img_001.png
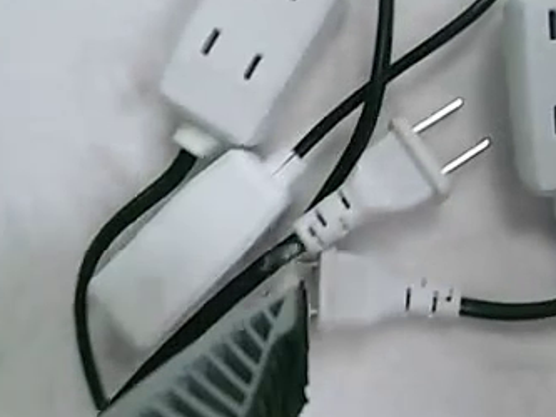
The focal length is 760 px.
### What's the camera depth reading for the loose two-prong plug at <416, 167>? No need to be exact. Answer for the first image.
About 18 centimeters.

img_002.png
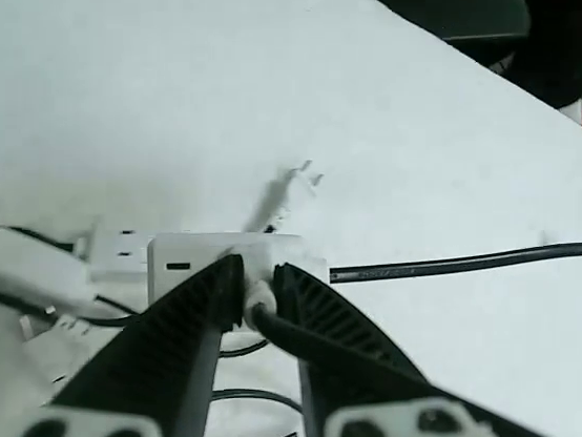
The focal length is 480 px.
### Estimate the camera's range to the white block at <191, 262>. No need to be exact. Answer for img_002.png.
About 15 centimeters.

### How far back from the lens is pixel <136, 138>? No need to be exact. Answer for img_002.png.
About 29 centimeters.

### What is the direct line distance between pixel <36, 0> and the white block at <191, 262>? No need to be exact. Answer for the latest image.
About 26 centimeters.

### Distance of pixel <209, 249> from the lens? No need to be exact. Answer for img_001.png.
About 17 centimeters.

